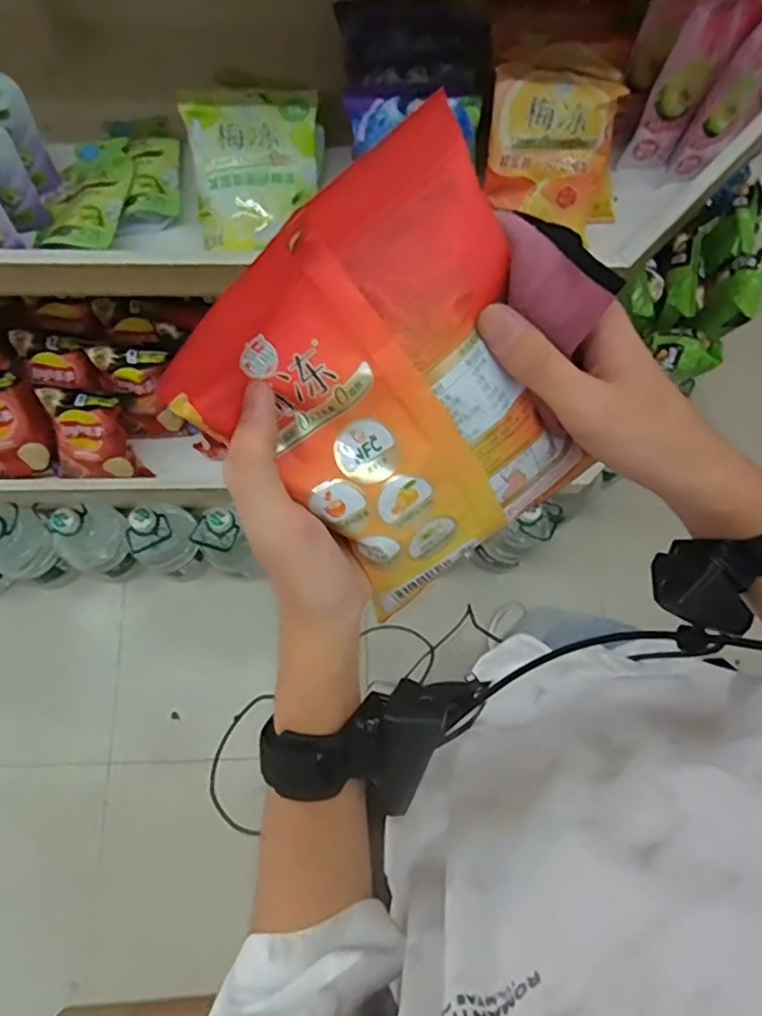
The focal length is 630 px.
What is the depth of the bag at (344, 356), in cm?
29.8
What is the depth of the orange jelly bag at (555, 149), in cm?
79.8
